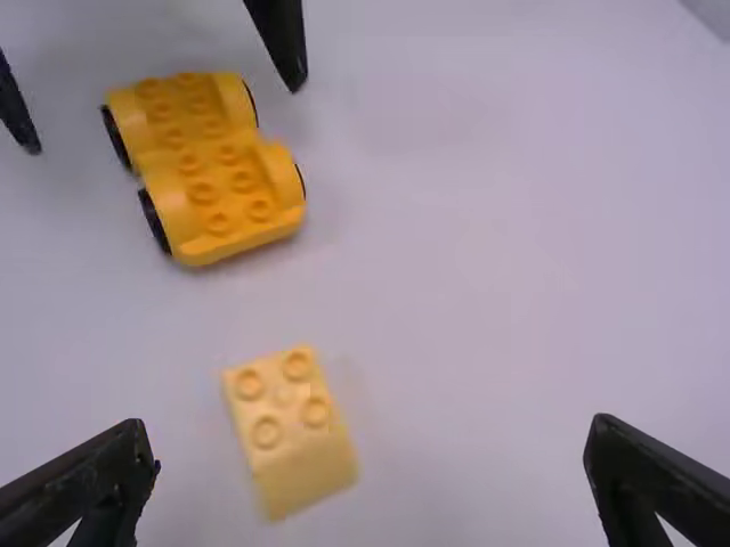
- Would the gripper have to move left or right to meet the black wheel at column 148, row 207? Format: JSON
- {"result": "left"}
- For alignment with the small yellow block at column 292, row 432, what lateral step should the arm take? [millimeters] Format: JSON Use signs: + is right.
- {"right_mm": -24}
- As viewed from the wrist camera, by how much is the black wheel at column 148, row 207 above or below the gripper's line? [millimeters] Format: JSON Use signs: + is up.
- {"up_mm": 24}
